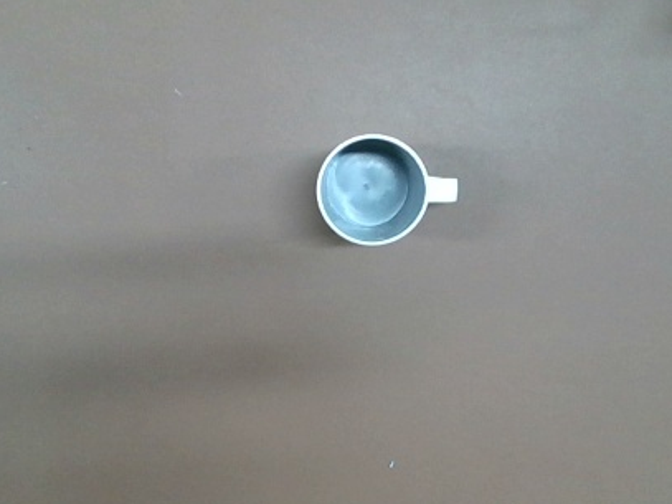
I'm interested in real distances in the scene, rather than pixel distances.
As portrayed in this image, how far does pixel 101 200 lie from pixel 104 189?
0.011 metres

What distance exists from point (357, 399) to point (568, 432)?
206 mm

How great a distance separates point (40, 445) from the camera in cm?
60.7

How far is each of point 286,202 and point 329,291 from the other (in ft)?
0.293

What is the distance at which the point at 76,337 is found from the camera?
1.943 feet

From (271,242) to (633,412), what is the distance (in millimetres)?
378

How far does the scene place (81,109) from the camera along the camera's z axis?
0.563 m

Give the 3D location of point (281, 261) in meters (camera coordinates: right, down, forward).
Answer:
(-0.049, 0.009, 0.580)

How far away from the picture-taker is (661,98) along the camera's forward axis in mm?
555

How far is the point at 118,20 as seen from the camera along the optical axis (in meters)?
0.553

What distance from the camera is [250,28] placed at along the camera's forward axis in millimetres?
553

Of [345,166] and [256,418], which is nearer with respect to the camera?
[345,166]

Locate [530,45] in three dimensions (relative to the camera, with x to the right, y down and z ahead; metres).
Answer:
(0.166, -0.175, 0.551)

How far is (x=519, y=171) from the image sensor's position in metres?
0.566

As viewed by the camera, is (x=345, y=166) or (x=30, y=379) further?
(x=30, y=379)

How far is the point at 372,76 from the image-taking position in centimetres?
55.7

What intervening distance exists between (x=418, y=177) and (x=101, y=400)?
0.361 metres

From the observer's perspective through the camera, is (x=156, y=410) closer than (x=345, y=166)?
No

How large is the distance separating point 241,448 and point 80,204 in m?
0.271

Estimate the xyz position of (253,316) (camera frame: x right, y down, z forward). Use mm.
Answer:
(-76, 60, 587)

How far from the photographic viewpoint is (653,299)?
1.904ft
